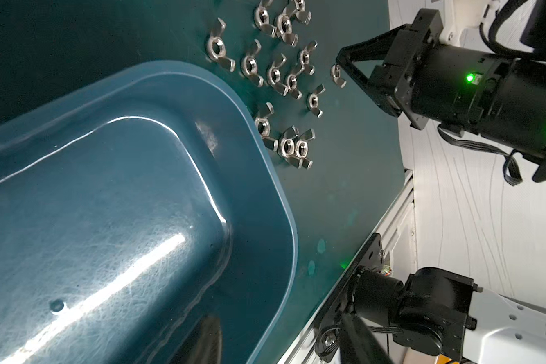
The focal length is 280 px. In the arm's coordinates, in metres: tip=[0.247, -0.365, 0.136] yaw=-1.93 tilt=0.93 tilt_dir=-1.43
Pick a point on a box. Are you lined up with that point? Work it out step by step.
Box: pixel (275, 201)
Spot straight below the gripper: (137, 253)
Gap right in the picture ≈ 0.067 m
Gap up in the picture ≈ 0.028 m
Picture right, in the arm's axes = (cos(yaw), sin(yaw)) = (cos(-1.93), sin(-1.93)) = (-0.352, -0.936)
Picture up, in the arm's axes = (-sin(yaw), cos(yaw)) = (0.936, -0.352)
Move = gap right · picture right + gap up · picture up = 0.067 · (-0.352, -0.936) + 0.028 · (0.936, -0.352) = (0.003, -0.073) m
New position = tip + move = (0.247, -0.365) + (0.003, -0.073) = (0.250, -0.438) m
Distance to move = √(0.003² + (-0.073)²) = 0.073 m
Lined up (within 0.02 m)? 0.073 ≥ 0.02, so no
